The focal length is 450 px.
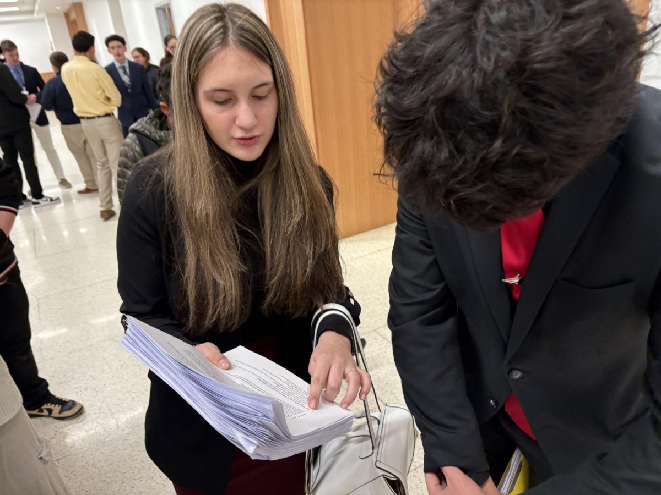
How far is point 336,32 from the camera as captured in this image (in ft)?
10.4

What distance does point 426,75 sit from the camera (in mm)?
496

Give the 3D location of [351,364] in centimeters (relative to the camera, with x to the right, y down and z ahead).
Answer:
(5, 25, 97)

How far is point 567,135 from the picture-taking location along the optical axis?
1.55 ft

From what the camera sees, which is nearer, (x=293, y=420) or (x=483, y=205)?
(x=483, y=205)

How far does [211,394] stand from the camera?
2.41 feet

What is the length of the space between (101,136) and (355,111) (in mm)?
3038

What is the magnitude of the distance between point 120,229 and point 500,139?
86 cm

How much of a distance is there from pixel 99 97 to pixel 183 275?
4573mm

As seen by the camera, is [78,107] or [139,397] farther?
[78,107]

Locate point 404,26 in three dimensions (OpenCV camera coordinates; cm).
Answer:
(10, -30, 61)

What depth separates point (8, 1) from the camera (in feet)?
47.6

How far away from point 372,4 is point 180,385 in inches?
128

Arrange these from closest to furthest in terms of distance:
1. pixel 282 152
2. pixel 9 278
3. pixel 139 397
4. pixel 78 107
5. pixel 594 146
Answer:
1. pixel 594 146
2. pixel 282 152
3. pixel 9 278
4. pixel 139 397
5. pixel 78 107

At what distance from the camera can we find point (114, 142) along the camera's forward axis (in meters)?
4.87

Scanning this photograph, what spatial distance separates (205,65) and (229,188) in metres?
0.28

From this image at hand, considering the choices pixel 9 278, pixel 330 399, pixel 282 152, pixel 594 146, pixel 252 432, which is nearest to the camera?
pixel 594 146

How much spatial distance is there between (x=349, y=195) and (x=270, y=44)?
8.86 ft

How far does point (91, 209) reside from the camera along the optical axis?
17.4 feet

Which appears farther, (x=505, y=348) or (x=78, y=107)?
(x=78, y=107)

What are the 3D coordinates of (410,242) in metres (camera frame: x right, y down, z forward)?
(0.15, -0.01, 0.82)

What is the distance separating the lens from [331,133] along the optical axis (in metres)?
3.40

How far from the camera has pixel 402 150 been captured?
546 millimetres
